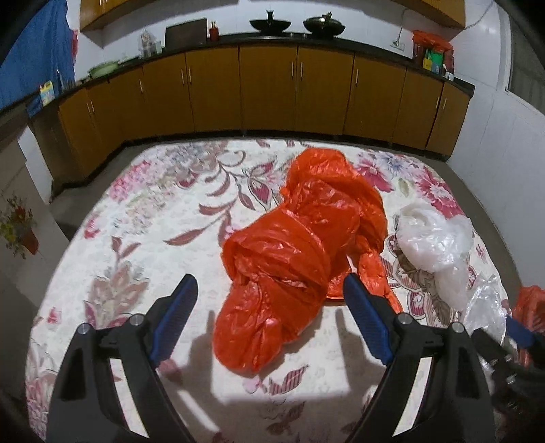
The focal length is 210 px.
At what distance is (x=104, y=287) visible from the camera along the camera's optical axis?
0.459 feet

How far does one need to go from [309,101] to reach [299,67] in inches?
10.02

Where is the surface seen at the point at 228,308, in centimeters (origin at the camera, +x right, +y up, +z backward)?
(-2.3, -4.6, -10.4)

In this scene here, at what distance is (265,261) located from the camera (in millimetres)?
107

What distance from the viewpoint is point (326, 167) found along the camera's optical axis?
140 mm

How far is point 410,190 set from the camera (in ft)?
0.783

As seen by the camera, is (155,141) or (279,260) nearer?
(279,260)

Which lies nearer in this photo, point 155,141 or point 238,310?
point 238,310

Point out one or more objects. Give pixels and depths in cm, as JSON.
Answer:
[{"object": "orange bag", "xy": [300, 245], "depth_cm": 11.1}]

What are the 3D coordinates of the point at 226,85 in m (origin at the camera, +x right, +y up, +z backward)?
(-0.302, 0.925, -1.177)

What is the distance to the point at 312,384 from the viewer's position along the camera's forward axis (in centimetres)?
10.2

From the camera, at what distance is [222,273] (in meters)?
0.160

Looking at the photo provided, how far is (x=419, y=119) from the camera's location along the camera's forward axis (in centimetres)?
119.8

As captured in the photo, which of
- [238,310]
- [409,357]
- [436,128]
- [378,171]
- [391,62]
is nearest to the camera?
[409,357]

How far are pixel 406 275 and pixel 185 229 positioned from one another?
0.695 ft

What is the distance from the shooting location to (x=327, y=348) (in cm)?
11.9

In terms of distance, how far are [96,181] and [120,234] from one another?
1.540 metres

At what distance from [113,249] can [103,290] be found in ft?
0.159
